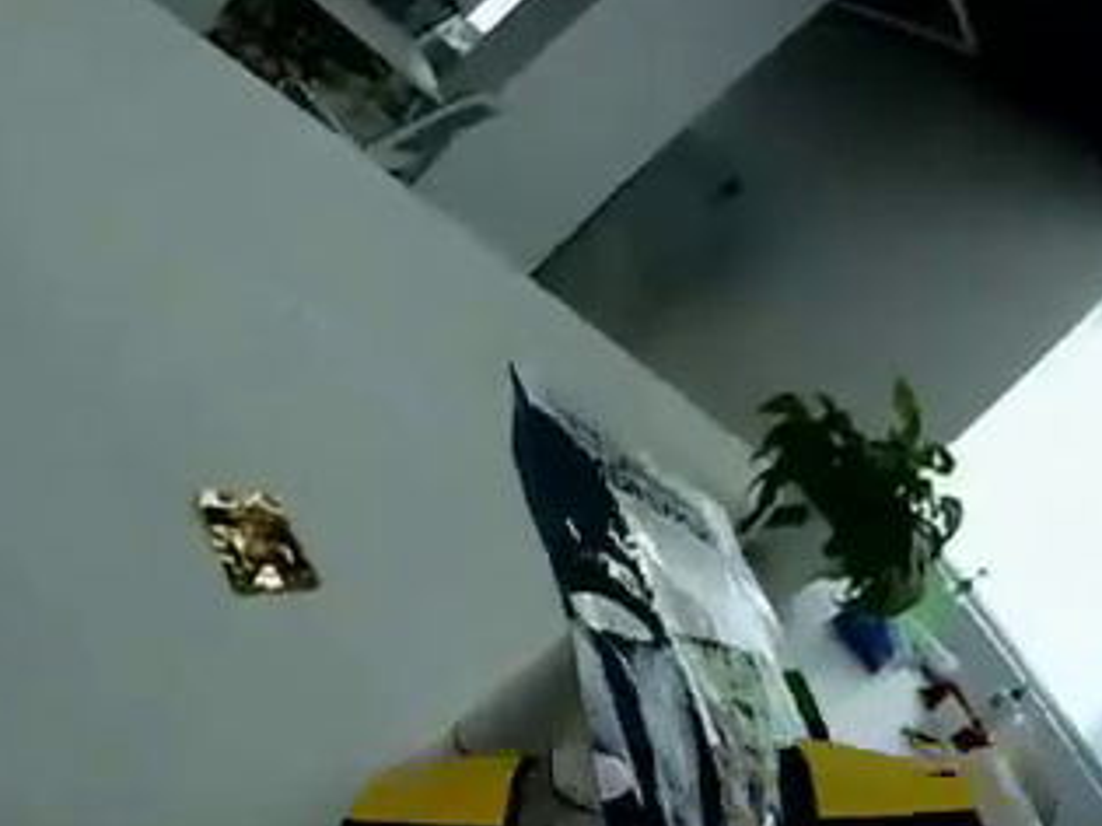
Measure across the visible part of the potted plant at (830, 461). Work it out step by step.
Physical span ≈ 36.9 cm
Edge pixels: (775, 399), (930, 574)
Span in the image = sqrt((930 - 775)^2 + (574 - 399)^2) = 234 px
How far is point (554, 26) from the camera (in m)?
2.714
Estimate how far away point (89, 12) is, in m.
0.571
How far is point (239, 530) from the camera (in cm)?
35.3
